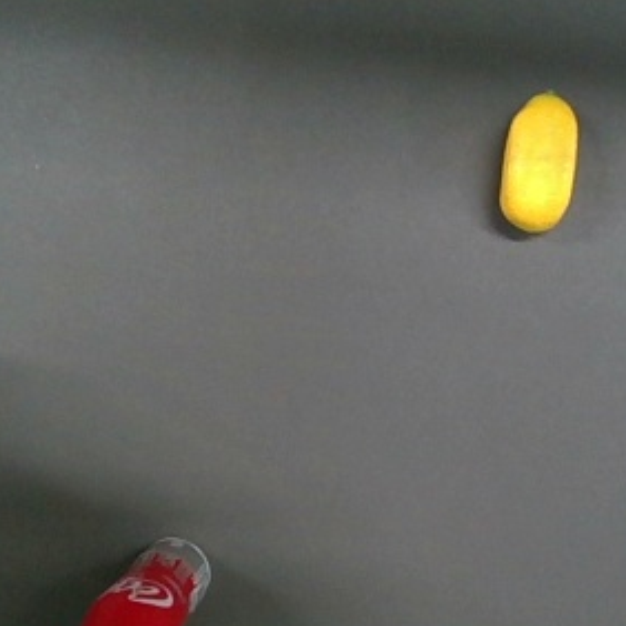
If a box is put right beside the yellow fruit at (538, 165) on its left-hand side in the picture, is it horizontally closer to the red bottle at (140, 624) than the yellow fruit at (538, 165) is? yes
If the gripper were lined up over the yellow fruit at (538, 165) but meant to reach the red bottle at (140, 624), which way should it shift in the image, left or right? left
